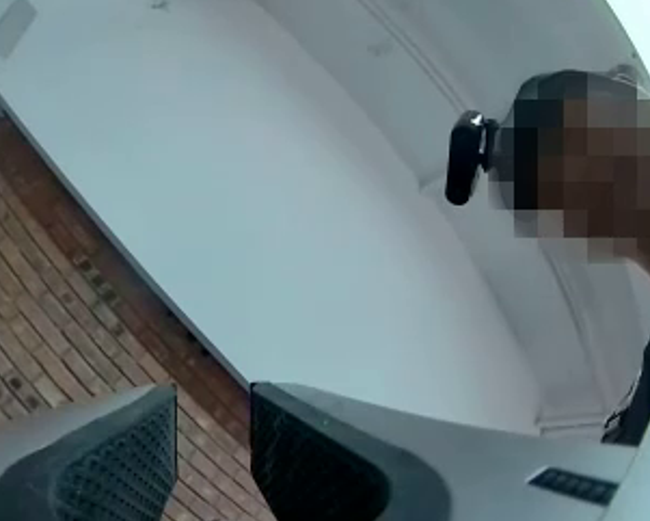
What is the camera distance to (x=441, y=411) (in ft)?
5.645

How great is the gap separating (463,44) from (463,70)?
140 millimetres

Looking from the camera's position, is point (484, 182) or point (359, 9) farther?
point (484, 182)

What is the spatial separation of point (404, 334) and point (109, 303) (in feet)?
4.344

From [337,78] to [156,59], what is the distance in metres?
1.136

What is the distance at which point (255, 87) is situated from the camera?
1417 mm

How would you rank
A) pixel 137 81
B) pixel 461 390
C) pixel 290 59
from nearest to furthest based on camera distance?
pixel 137 81 → pixel 290 59 → pixel 461 390

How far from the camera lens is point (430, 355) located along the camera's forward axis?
174.9 centimetres

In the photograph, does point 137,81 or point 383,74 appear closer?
point 137,81

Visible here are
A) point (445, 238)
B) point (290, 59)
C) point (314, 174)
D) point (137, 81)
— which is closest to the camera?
point (137, 81)

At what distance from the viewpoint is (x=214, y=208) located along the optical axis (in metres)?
1.094

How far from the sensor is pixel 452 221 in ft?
7.341

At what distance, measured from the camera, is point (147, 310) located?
979 mm

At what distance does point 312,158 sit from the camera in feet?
4.982

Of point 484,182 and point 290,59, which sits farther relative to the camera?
point 484,182

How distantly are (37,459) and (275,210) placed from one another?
1266mm

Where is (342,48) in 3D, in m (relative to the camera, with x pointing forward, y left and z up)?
(1.731, -0.171, 1.218)

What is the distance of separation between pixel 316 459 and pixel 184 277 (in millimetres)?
977

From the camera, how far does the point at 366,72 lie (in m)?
1.786

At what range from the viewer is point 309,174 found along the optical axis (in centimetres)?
147.9

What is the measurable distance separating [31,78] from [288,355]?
1374mm

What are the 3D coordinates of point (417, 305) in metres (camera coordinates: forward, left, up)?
(1.767, -0.484, -0.234)

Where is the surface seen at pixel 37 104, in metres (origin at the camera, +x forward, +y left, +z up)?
(0.710, 0.915, 0.522)
